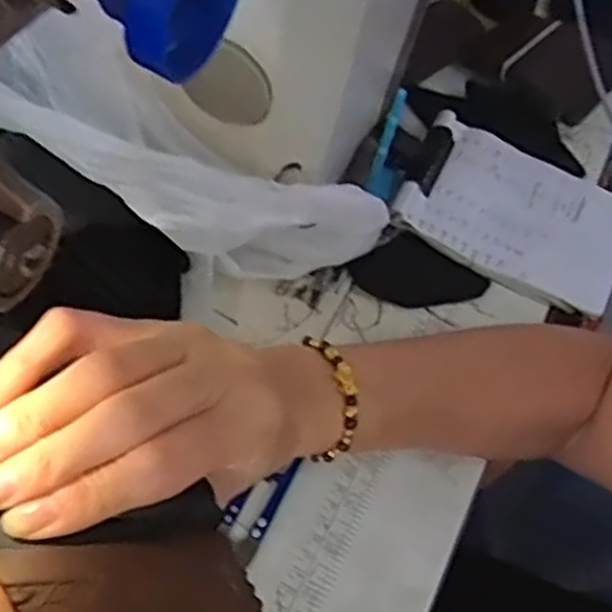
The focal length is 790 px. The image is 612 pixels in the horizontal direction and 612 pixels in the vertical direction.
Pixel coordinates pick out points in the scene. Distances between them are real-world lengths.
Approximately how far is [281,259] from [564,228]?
0.19 meters

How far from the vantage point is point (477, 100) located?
59.5 cm

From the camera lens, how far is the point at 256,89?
0.38 metres

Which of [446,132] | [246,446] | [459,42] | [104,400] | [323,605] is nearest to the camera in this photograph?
[104,400]

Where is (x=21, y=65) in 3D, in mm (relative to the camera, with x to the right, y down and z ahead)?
(-126, -107, 355)

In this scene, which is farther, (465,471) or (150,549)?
(465,471)

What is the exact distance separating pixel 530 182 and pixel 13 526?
0.42m

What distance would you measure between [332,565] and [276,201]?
18.4 cm

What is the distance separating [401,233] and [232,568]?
0.32 m

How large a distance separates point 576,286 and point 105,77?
0.30 metres

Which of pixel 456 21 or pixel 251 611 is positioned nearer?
pixel 251 611

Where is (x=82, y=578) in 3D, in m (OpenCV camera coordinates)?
(-0.061, 0.074, 0.214)

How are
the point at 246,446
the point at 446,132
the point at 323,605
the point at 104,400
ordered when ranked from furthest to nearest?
the point at 446,132 → the point at 323,605 → the point at 246,446 → the point at 104,400

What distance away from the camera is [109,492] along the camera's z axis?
214mm

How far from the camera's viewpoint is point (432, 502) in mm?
415

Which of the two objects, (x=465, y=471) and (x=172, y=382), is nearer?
(x=172, y=382)

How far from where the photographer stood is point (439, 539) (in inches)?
15.96

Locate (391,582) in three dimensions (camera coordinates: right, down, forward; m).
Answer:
(0.043, 0.138, 0.394)

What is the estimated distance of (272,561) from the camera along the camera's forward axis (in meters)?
0.40

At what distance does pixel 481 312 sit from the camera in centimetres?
48.5

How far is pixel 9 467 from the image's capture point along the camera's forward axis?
8.58 inches

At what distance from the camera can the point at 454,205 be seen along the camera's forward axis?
51.5 cm

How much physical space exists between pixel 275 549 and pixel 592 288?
25.1cm
